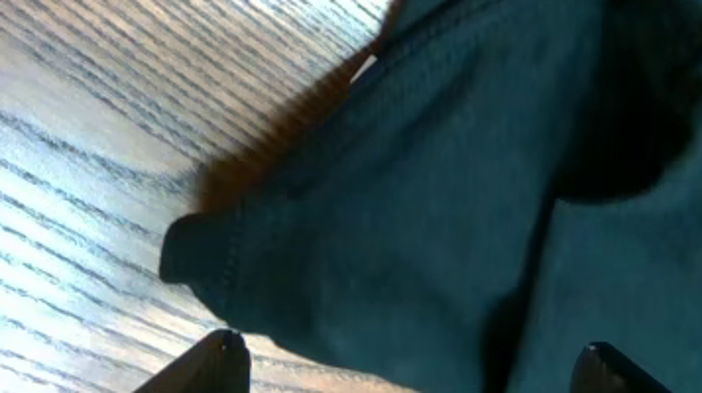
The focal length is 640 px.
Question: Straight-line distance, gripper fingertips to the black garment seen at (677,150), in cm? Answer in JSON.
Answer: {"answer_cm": 10.2}

